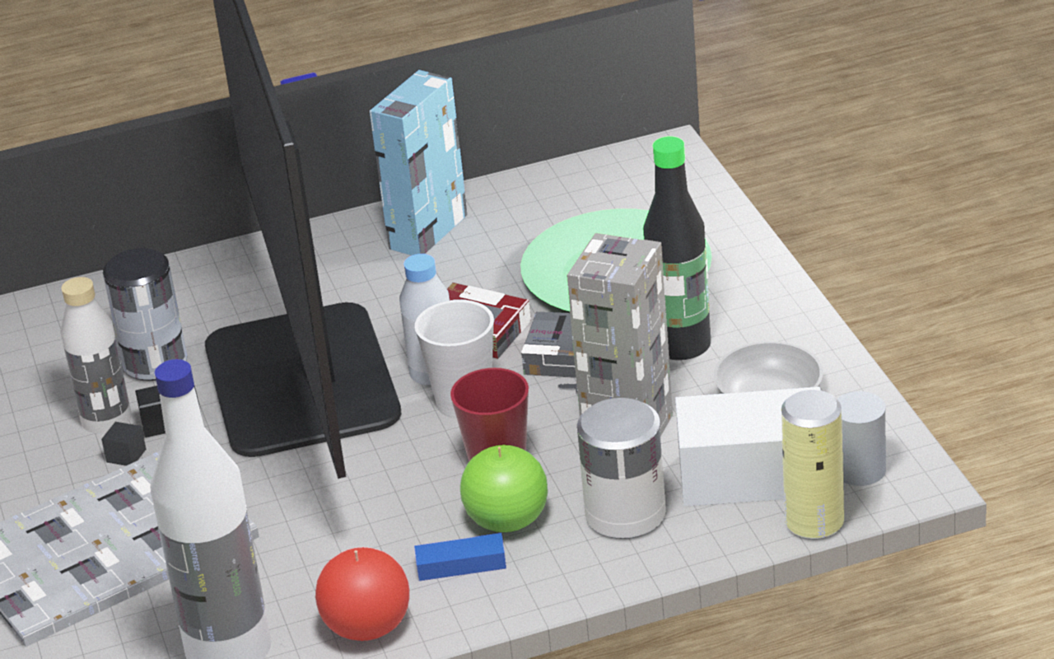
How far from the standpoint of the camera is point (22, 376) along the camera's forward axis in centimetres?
269.4

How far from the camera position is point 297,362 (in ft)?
8.712

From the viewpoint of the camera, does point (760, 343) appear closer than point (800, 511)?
No

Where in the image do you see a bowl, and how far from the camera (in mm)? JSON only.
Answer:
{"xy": [767, 368], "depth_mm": 2585}

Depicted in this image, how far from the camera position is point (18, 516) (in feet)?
8.154

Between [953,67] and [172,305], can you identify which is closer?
[172,305]

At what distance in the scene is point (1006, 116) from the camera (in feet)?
13.529

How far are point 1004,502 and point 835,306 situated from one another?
19.20 inches

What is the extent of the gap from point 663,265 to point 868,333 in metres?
1.181

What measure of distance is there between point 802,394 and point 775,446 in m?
0.078

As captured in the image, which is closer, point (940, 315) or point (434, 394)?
point (434, 394)

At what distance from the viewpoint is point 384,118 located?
2.724 meters

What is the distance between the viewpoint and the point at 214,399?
2.632m

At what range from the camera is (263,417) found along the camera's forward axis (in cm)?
258.4

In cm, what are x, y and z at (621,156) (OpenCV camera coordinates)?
(10.5, -19.3, 294.3)

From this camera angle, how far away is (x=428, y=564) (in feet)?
7.770

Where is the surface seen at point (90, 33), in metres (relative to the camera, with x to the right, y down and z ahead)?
(-0.760, -0.515, 4.609)

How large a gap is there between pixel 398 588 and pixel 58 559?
1.138 ft
